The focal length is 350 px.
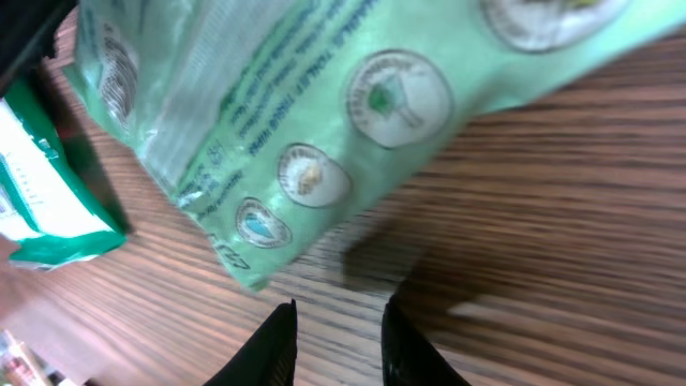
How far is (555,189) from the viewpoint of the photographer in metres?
0.061

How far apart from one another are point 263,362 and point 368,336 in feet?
0.160

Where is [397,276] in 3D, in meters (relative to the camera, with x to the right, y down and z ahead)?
(0.015, 0.021, 0.088)

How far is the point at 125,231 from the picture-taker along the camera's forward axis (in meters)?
0.162

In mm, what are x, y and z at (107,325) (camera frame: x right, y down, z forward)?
(-166, 96, 247)

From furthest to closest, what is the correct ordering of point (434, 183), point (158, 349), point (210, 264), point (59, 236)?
point (158, 349) > point (59, 236) > point (210, 264) > point (434, 183)

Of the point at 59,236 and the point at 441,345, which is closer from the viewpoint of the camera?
the point at 441,345

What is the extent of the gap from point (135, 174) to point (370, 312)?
0.342 ft

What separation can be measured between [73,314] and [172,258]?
0.217m

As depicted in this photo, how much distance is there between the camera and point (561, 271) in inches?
2.61

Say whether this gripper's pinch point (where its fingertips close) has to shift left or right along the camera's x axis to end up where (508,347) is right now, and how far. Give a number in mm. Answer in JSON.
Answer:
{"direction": "right", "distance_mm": 39}

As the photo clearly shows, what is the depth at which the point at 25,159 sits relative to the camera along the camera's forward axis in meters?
0.148

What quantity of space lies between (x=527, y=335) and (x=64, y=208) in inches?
7.34

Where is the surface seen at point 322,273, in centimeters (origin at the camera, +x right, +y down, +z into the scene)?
(-0.5, 2.4, 10.2)

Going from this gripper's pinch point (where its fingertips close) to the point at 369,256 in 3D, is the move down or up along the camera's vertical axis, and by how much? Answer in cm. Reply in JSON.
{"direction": "up", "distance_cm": 1.8}

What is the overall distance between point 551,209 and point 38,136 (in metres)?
0.176

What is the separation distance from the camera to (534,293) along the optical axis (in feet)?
0.232

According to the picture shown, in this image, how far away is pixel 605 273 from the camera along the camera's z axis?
0.062 metres

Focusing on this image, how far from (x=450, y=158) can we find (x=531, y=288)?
3.2 centimetres

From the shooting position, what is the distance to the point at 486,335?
0.081 meters

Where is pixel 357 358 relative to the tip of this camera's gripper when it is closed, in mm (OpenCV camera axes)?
(6, 18, 16)

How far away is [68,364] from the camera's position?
1.314 feet

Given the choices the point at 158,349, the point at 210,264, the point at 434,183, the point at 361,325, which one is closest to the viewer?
the point at 434,183

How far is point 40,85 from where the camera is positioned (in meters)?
0.146

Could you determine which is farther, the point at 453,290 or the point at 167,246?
the point at 167,246

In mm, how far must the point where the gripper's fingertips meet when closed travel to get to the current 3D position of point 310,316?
23

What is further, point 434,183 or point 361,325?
point 361,325
